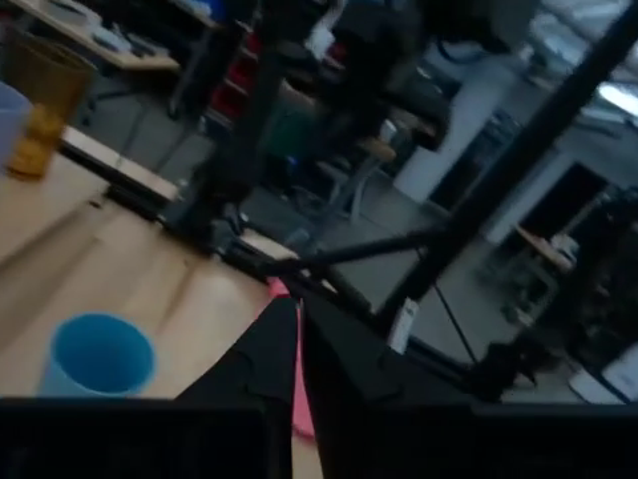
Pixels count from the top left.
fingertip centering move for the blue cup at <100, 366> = left by 6 inches, down by 6 inches
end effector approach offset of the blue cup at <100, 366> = 8 inches
